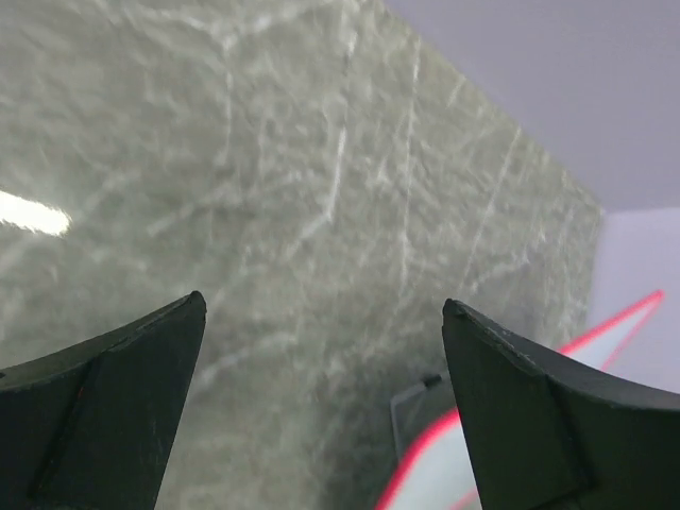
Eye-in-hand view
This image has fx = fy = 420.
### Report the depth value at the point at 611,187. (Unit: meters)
0.77

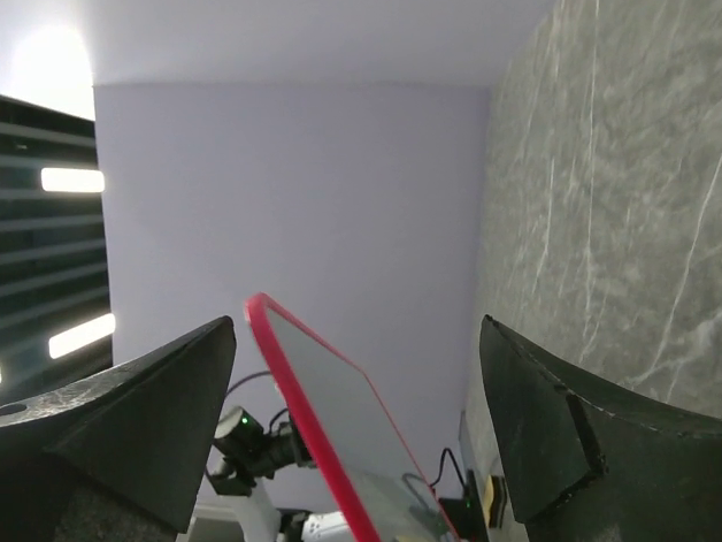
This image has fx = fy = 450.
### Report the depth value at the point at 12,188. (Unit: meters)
2.25

